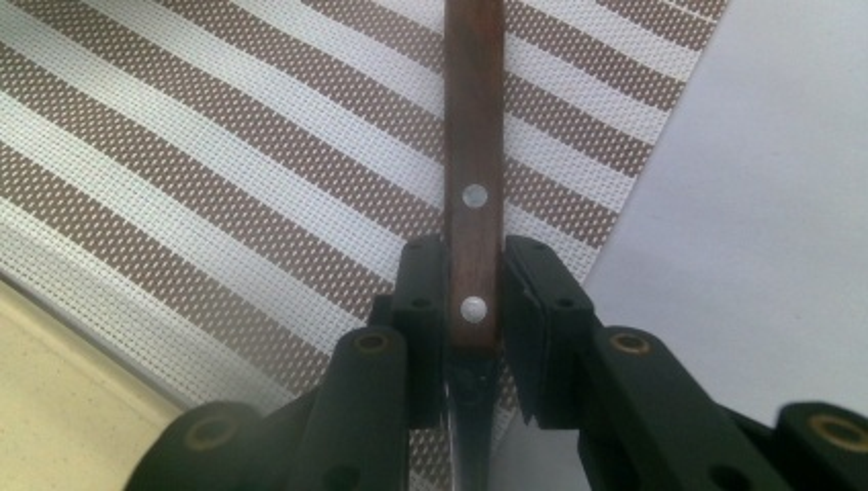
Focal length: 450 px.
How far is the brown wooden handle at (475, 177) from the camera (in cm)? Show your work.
Actual size ≈ 1.1 cm
Endpoints: (447, 177), (502, 177)
Apparent size = 502 − 447 = 55 px
Distance from the camera = focal length × actual size ÷ apparent size = 450 × 1.1 ÷ 55 = 9.0 cm
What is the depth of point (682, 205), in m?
0.114
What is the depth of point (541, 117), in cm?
11.9
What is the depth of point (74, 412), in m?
0.099
